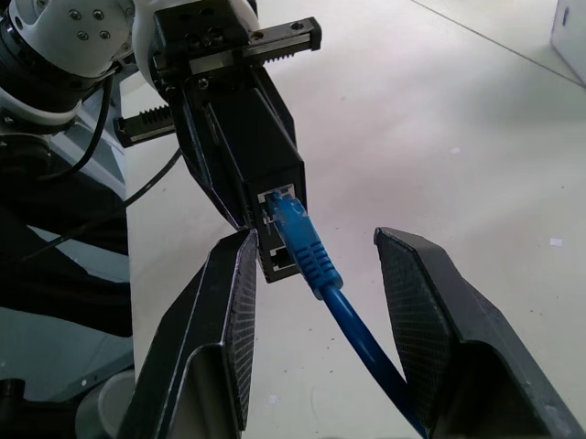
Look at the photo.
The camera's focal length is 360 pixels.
**Which sits closer to the camera, the spot at column 386, row 149 or the spot at column 286, row 126, in this frame?**
the spot at column 286, row 126

**Say the depth of the spot at column 275, row 37. Roughly is fine.**
138 millimeters

**Tell me if the spot at column 232, row 357 is nearer to the camera than 100 millimeters. Reply YES or NO.**
YES

**Estimate how far from the lens the spot at column 148, row 65 is. Roughly is fine.**
146 millimeters

**Distance from camera to the spot at column 191, row 30: does it exceed 80 millimeters? Reply YES or NO.**
YES

**does the spot at column 239, row 186 sit further than 50 millimeters away from the lens
Reply YES or NO.**
YES

